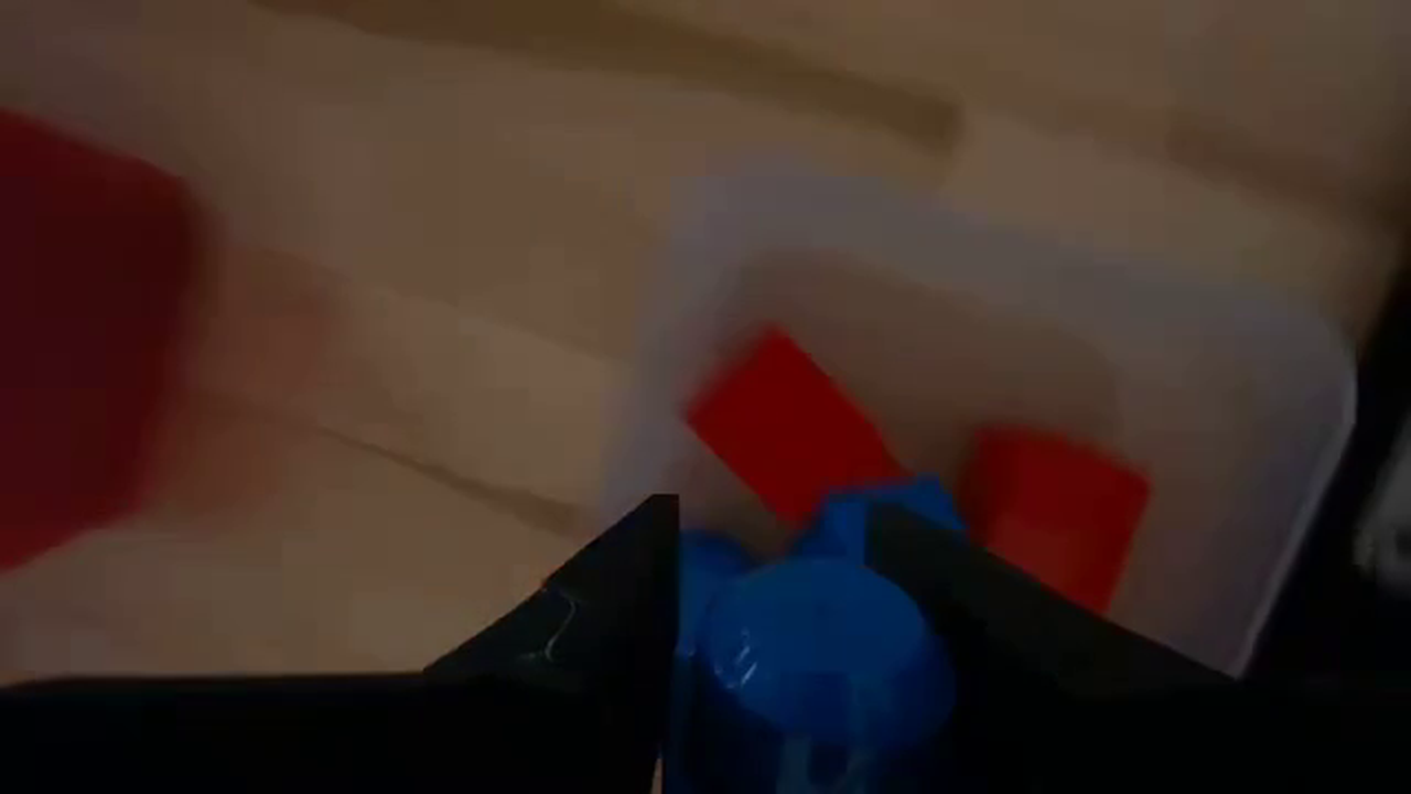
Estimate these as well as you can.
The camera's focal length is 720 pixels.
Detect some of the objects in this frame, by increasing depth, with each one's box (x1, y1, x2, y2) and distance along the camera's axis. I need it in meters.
red block: [688, 329, 906, 525]; 0.163 m
red block: [959, 426, 1149, 613]; 0.164 m
red block: [0, 112, 198, 569]; 0.176 m
clear plastic container: [604, 168, 1354, 673]; 0.189 m

